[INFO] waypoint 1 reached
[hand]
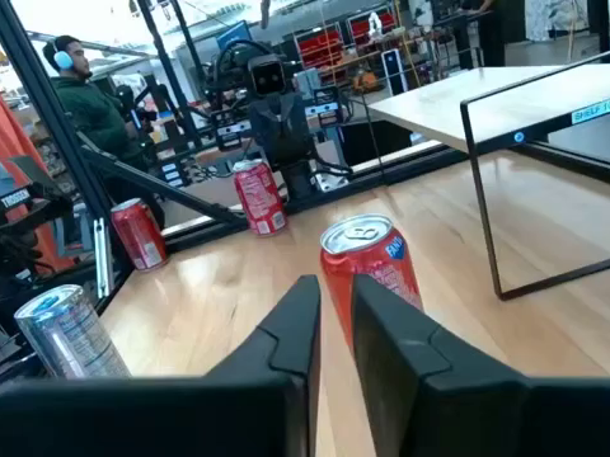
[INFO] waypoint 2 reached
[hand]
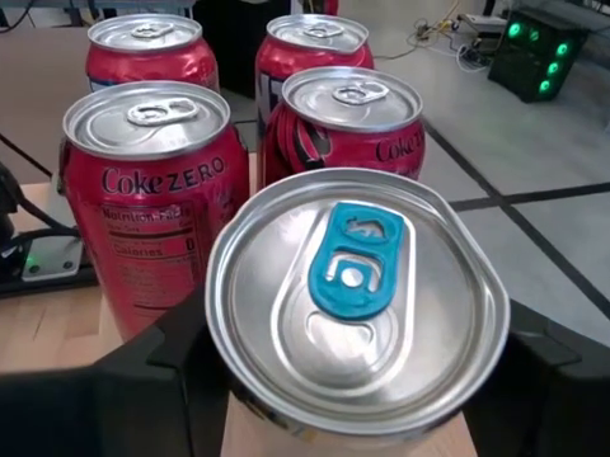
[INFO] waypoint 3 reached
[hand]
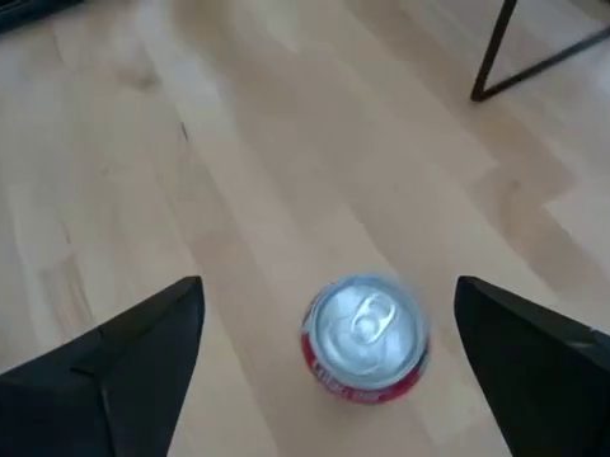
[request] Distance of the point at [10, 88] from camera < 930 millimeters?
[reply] Yes
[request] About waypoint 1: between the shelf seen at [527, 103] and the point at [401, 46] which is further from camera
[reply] The point at [401, 46]
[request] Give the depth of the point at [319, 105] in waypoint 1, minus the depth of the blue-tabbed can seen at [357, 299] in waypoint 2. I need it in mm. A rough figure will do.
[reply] 528 millimeters
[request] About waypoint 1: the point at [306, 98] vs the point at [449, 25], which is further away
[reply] The point at [449, 25]
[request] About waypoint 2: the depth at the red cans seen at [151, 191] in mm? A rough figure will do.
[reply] 128 millimeters
